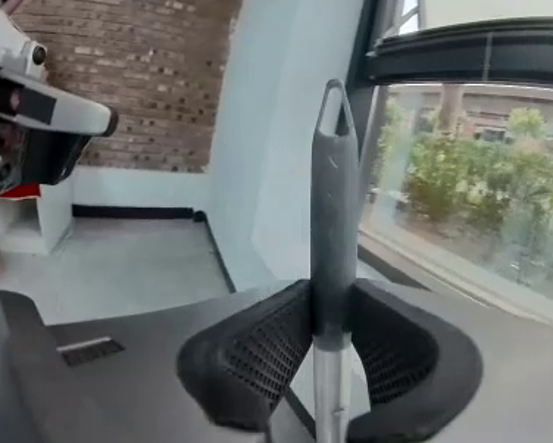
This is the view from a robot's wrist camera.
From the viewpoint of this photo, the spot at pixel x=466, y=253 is 0.451 meters away.
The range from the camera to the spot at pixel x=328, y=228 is 0.095 meters.
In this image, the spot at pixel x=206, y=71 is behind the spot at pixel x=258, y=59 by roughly 0.614 meters.
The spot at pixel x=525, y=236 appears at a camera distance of 0.314 meters.
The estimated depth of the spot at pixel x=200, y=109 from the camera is 1.475 meters.
